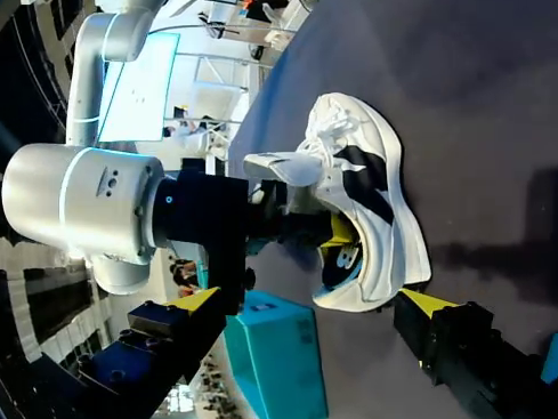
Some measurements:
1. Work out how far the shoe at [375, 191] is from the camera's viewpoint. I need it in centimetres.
22.6
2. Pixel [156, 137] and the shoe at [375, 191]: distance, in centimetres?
210.4
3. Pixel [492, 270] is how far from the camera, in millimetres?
152
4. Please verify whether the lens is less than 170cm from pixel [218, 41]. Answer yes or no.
No.
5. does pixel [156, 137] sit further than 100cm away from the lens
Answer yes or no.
Yes.
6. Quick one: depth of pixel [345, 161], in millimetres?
241
